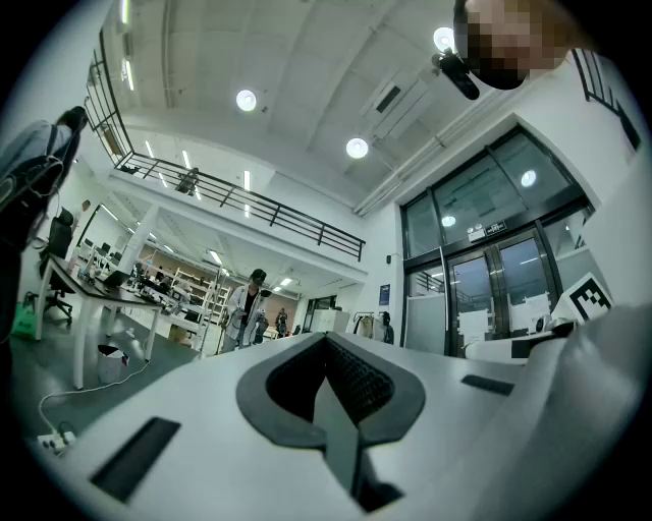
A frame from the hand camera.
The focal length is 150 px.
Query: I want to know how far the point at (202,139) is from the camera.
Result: The depth is 3.328 metres.
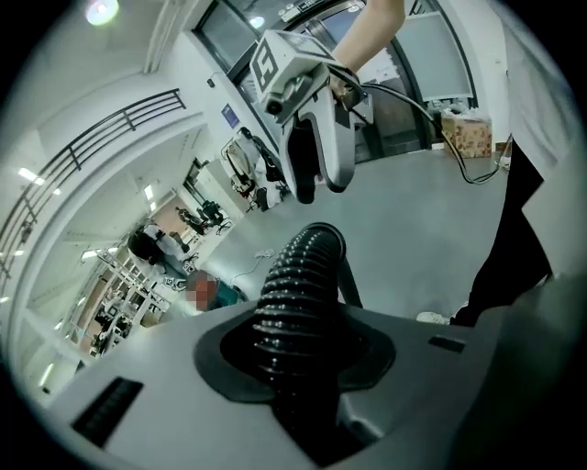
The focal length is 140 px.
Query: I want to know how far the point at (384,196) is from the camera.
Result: The depth is 1.314 metres.
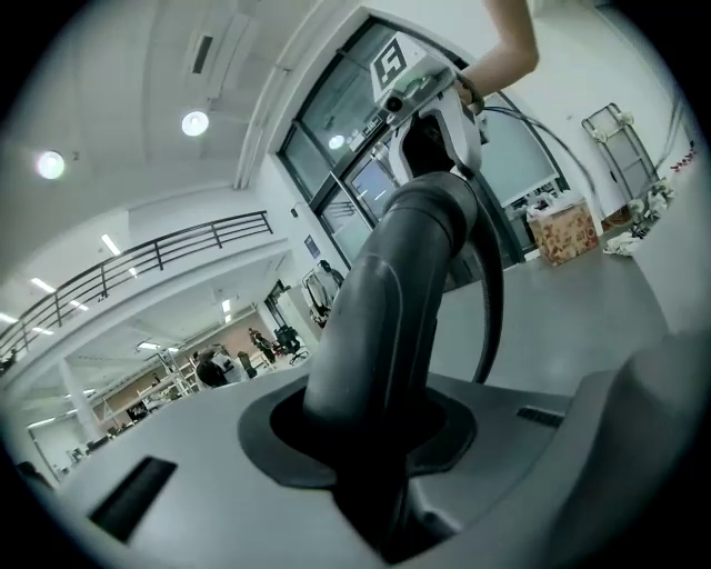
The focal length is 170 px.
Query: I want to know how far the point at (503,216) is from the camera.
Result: The depth is 1.591 metres.
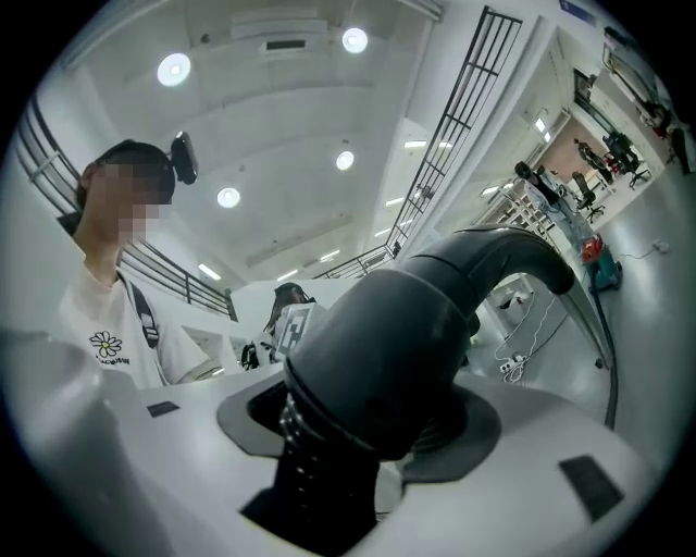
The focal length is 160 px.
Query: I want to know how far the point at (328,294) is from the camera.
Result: The depth is 4.442 metres.
